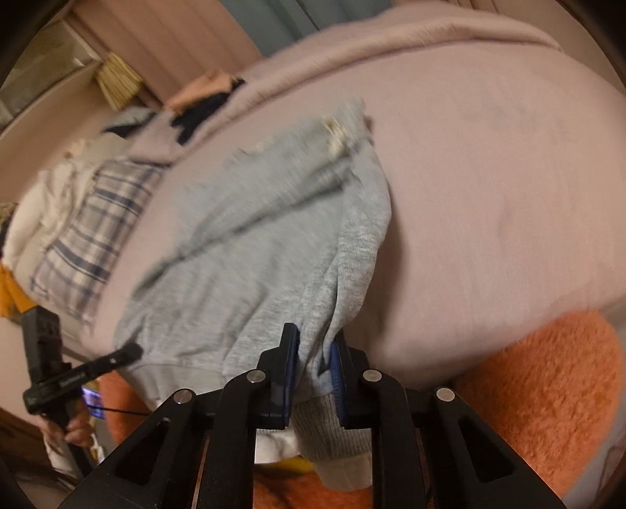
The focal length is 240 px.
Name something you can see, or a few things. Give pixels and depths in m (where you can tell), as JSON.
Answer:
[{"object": "orange fluffy blanket", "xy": [548, 392]}, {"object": "sweatshirt", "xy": [254, 254], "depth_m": 0.251}]

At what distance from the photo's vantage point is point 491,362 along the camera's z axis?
0.106 meters

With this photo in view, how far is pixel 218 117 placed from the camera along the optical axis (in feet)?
2.272

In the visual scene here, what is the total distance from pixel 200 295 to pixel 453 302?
0.832 feet

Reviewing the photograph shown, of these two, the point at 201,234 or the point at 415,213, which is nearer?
the point at 415,213

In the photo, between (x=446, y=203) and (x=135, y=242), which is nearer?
(x=446, y=203)

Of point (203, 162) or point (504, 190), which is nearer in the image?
point (504, 190)

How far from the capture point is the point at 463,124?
0.679ft

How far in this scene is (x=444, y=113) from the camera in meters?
0.232

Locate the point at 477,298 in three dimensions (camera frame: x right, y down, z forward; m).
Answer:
(0.106, 0.018, 0.129)

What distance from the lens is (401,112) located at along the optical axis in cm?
27.3

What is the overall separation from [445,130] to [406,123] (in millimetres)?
58

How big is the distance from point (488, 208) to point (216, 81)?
955 millimetres

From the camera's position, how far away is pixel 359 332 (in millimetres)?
159

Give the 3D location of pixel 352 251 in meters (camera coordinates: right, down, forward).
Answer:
(0.023, -0.011, 0.142)

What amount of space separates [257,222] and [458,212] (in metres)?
0.216

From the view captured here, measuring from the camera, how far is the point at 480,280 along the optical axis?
0.133 meters

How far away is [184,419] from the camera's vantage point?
2.15 inches
